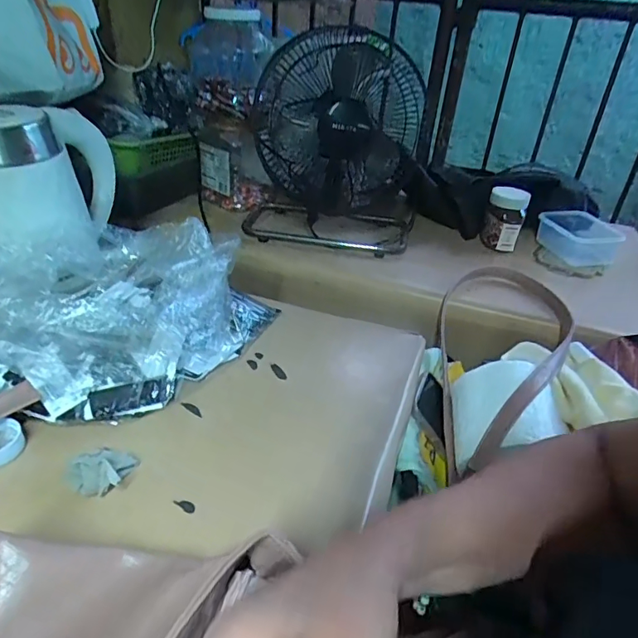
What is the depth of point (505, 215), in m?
0.825
